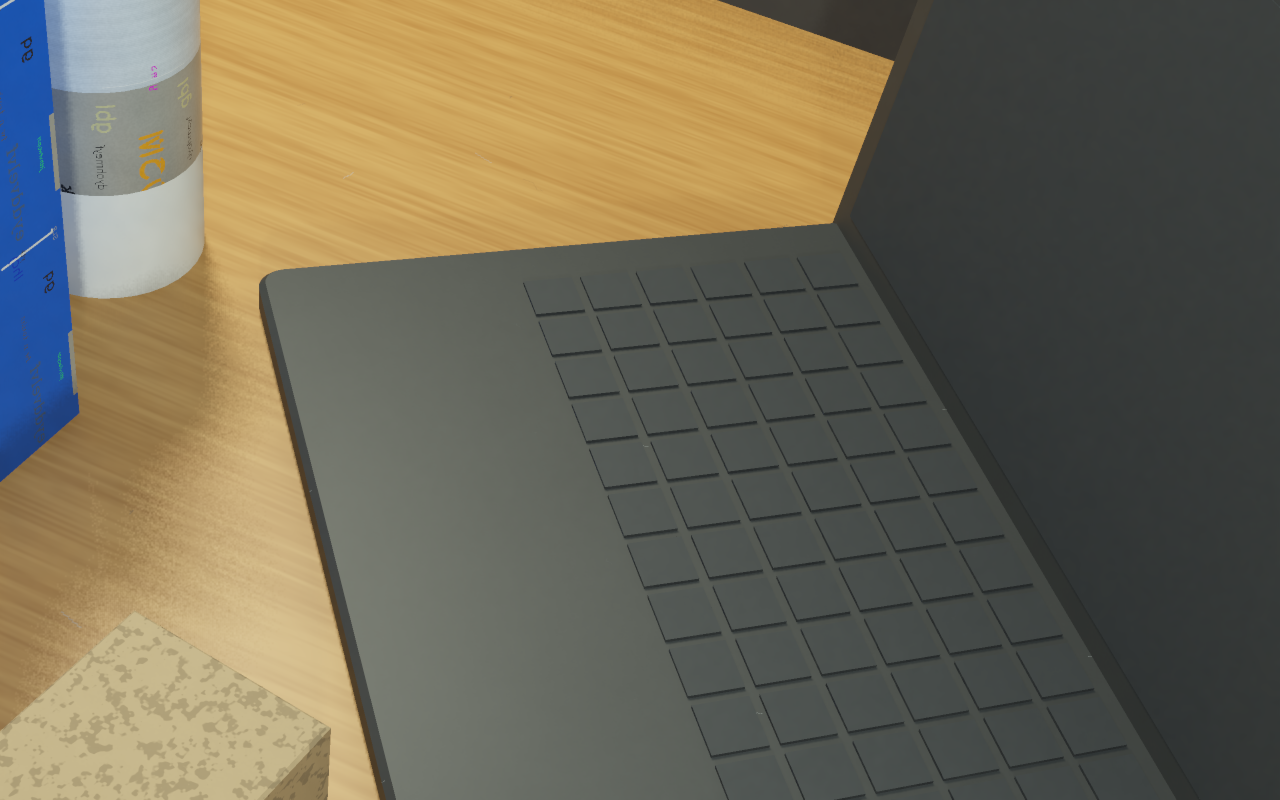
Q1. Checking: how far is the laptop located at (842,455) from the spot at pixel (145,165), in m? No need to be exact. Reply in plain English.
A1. The distance of the laptop located at (842,455) from the spot at pixel (145,165) is about 0.22 m.

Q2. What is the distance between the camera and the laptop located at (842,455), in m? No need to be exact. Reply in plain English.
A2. From where the picture was taken, the laptop located at (842,455) is about 0.56 m away.

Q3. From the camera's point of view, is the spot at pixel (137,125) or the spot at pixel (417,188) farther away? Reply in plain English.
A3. Of the spot at pixel (417,188) and the spot at pixel (137,125), the camera is farther from the spot at pixel (417,188).

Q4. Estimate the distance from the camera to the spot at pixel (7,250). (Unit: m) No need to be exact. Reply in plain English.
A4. Seen from the camera, the spot at pixel (7,250) lies at a depth of 0.48 m.

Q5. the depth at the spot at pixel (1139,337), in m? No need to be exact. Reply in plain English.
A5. The image puts the spot at pixel (1139,337) at a depth of 0.49 m.

